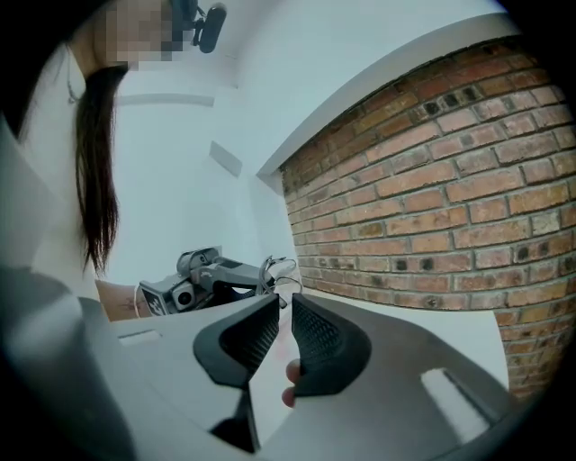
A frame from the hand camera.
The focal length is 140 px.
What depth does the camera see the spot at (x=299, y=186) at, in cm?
It's roughly 67.8 centimetres from the lens.
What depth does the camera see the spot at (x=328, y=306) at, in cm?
It's roughly 7.9 centimetres from the lens.
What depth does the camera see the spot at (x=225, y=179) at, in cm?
It's roughly 66.2 centimetres from the lens.
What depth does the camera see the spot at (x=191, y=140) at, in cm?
It's roughly 59.3 centimetres from the lens.
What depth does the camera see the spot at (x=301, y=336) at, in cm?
It's roughly 8.7 centimetres from the lens.
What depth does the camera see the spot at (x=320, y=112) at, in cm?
It's roughly 35.9 centimetres from the lens.
